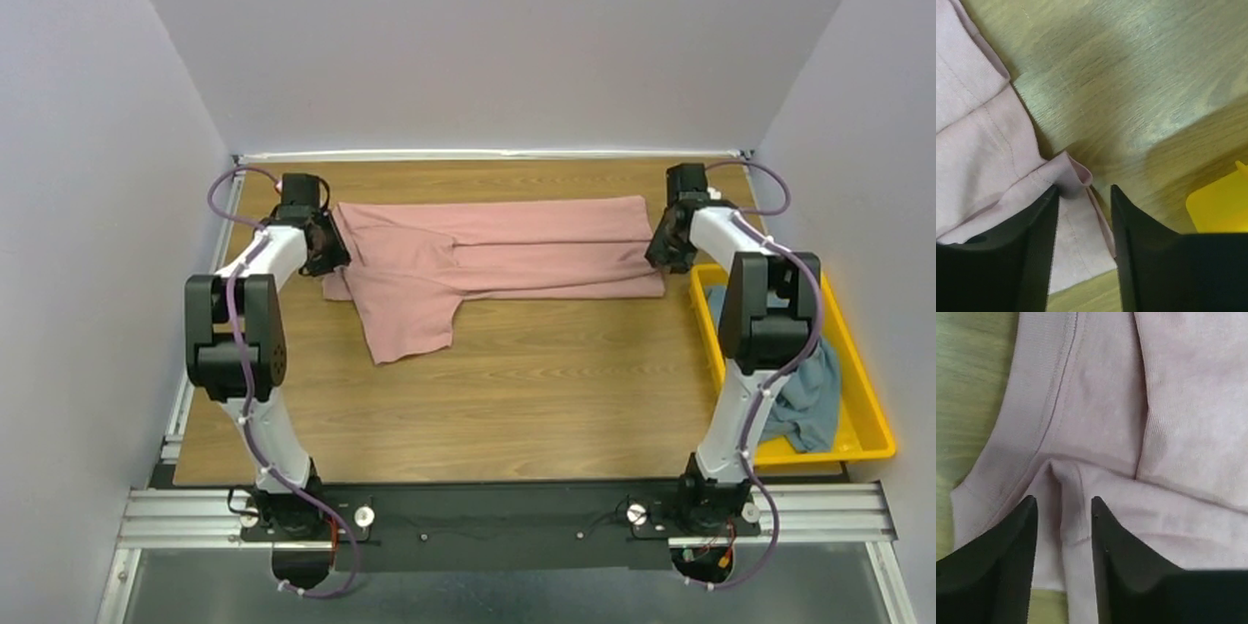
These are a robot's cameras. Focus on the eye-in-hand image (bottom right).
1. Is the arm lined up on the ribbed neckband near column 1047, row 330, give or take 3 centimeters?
No.
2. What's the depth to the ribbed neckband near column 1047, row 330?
15.5 centimeters.
